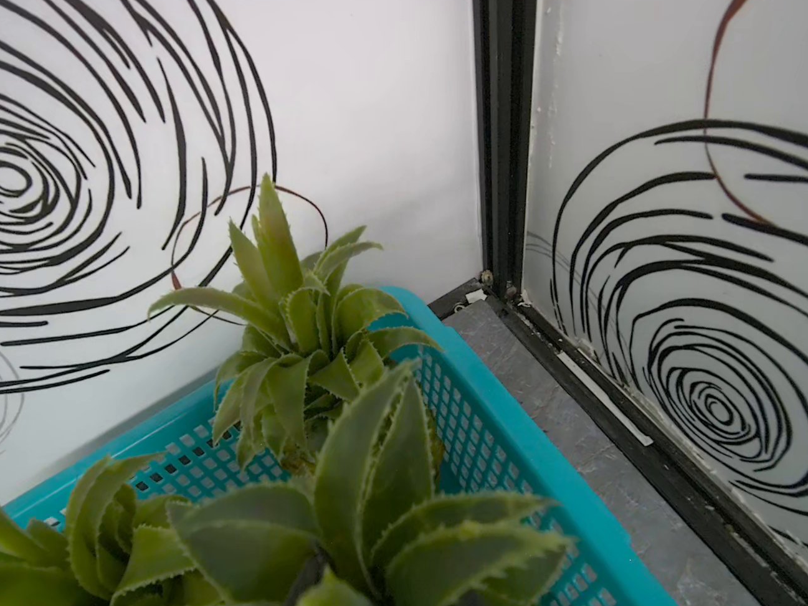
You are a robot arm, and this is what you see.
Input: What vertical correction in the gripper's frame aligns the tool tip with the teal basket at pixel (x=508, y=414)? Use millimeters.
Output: down by 48 mm
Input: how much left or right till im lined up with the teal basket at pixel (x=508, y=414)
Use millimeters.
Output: right by 65 mm
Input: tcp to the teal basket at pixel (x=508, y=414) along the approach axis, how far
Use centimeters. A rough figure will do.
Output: approximately 12 cm
